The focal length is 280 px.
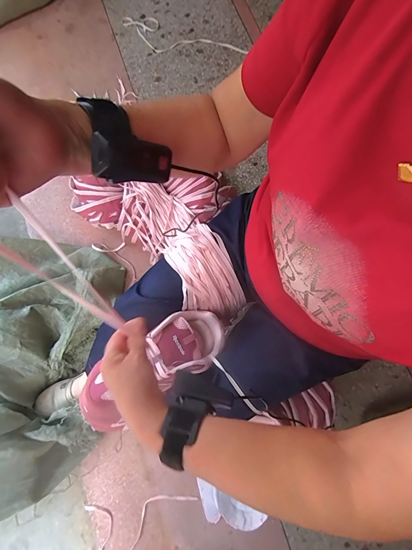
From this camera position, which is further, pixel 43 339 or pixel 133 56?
pixel 133 56

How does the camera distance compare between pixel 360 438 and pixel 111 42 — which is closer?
pixel 360 438

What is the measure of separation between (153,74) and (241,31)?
0.501m

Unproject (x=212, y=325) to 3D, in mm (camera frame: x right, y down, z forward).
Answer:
(11, 89, 501)

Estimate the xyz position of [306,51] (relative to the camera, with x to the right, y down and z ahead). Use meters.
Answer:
(0.072, -0.160, 0.204)

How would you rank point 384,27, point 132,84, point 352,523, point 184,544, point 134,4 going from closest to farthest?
point 384,27 → point 352,523 → point 184,544 → point 132,84 → point 134,4

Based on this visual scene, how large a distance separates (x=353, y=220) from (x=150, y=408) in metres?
0.251

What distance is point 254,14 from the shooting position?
1397mm

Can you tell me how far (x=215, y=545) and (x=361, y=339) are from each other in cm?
87.8

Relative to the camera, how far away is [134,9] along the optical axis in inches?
50.86

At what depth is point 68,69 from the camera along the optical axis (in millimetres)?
1169

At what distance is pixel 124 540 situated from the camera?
79.7cm

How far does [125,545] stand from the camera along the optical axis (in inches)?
31.33

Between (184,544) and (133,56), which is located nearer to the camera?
(184,544)

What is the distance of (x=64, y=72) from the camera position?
1.167 metres

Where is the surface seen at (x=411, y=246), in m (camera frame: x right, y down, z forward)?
(0.132, -0.018, 0.182)

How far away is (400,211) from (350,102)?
0.080 meters

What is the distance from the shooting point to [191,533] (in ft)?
2.582

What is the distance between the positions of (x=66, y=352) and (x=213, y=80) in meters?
1.165

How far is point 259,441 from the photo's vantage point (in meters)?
0.248

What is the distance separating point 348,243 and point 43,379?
0.875 m

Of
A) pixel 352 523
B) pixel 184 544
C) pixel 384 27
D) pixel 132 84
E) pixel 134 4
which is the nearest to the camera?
pixel 384 27

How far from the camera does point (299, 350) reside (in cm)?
46.0
